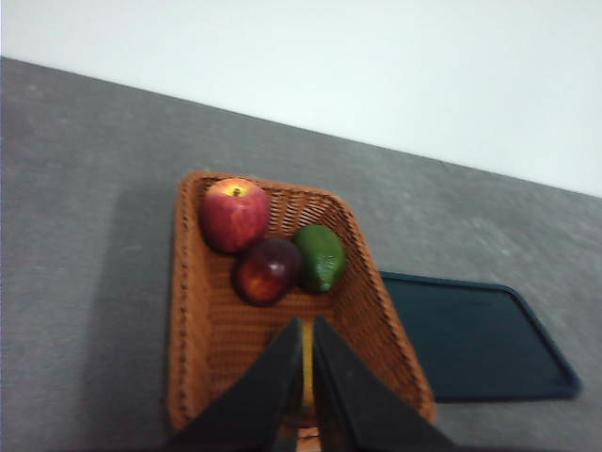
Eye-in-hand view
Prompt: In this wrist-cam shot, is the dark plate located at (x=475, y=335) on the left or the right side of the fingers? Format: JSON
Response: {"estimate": "right"}

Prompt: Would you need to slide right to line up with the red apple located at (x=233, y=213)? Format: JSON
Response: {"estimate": false}

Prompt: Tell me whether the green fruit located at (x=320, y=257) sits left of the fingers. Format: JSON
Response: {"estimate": false}

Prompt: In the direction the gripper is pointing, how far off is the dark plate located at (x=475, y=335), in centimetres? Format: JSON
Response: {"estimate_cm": 31.5}

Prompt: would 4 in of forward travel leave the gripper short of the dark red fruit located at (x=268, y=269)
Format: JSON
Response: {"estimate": true}

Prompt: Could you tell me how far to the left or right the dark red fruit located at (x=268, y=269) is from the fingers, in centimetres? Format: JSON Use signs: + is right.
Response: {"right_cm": -3.6}

